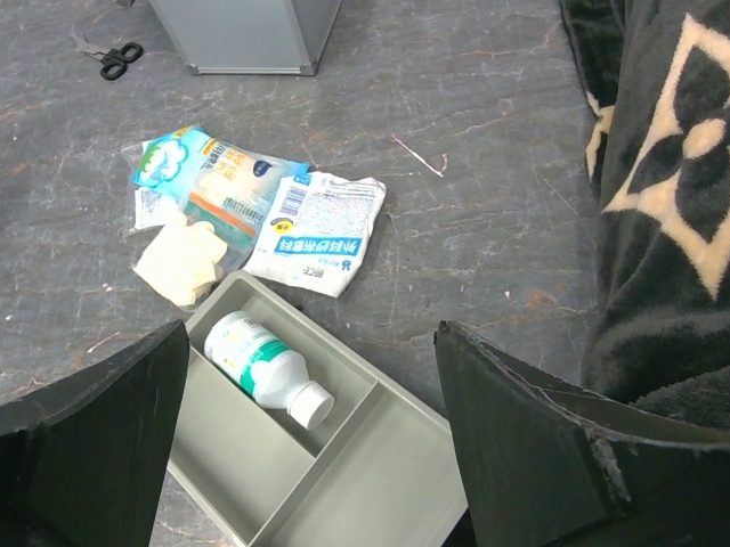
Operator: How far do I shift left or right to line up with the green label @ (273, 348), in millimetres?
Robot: left by 29 millimetres
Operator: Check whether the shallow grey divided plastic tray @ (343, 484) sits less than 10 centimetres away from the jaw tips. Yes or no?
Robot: no
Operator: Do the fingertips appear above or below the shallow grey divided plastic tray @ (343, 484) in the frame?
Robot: above
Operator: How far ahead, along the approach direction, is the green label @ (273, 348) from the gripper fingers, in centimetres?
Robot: around 9.9 centimetres
